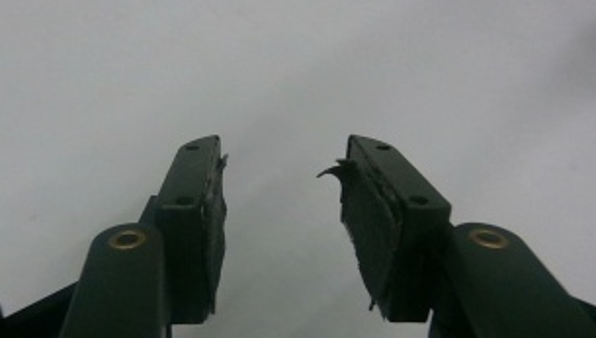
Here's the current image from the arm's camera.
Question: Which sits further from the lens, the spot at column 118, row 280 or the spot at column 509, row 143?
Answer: the spot at column 509, row 143

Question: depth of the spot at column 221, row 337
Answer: 0.131 meters

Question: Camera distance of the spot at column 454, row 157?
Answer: 0.169 meters

